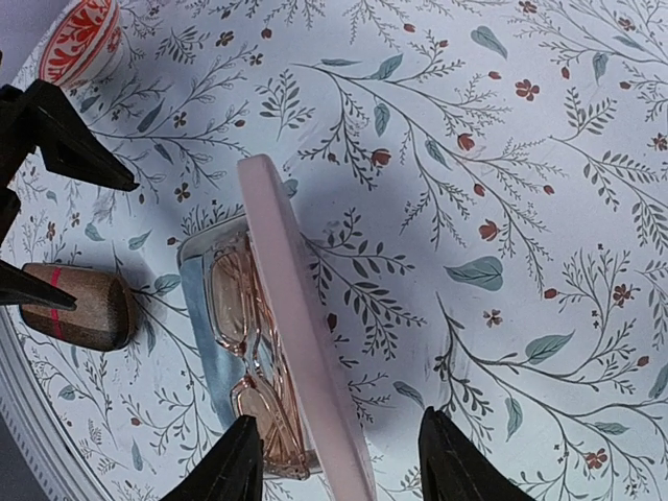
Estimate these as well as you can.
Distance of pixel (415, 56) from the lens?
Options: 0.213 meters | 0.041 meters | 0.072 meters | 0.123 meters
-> 0.213 meters
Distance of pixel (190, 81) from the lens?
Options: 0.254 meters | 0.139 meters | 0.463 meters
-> 0.254 meters
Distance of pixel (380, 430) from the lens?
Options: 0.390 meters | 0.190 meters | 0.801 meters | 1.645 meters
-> 0.190 meters
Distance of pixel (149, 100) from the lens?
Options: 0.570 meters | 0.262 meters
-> 0.262 meters
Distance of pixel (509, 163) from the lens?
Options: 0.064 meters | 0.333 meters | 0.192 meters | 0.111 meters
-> 0.192 meters
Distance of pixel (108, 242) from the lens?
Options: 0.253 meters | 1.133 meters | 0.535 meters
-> 0.253 meters
